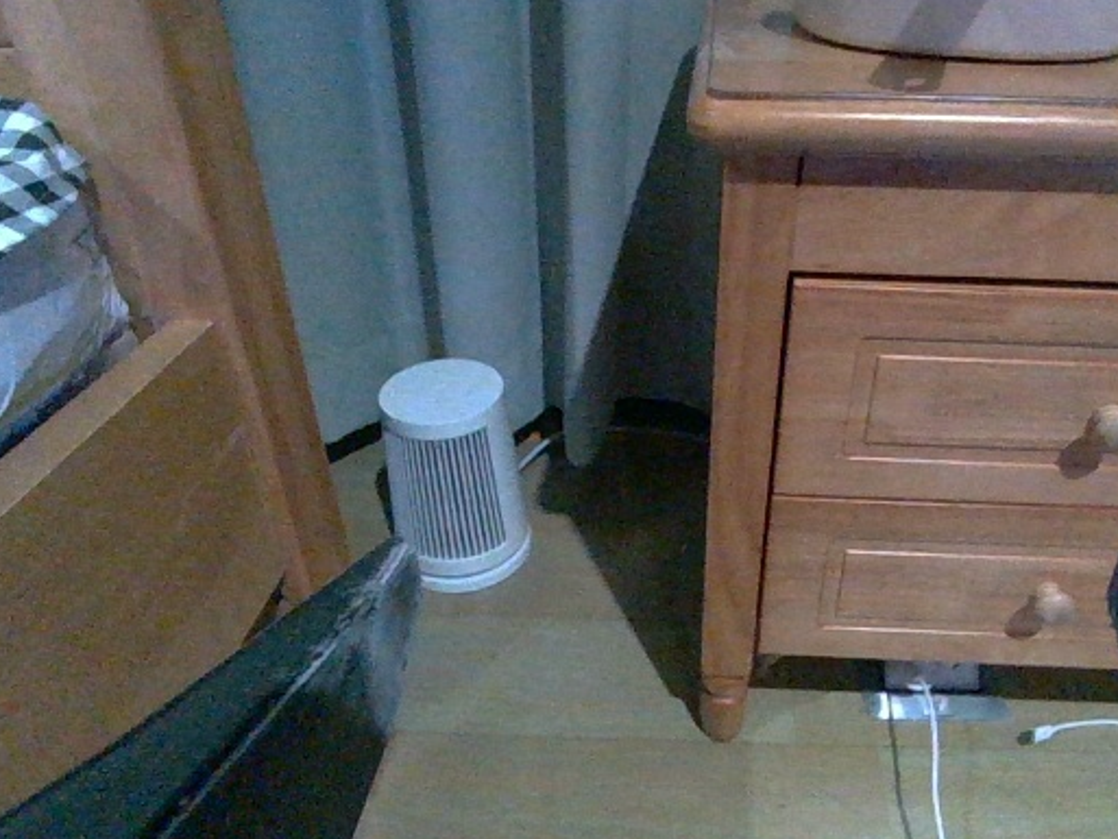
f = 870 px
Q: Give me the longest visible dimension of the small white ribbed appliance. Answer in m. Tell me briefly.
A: around 0.225 m
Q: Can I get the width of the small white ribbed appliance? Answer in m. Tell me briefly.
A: The small white ribbed appliance: about 0.124 m.
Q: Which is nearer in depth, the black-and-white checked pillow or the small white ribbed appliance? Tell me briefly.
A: The black-and-white checked pillow is closest.
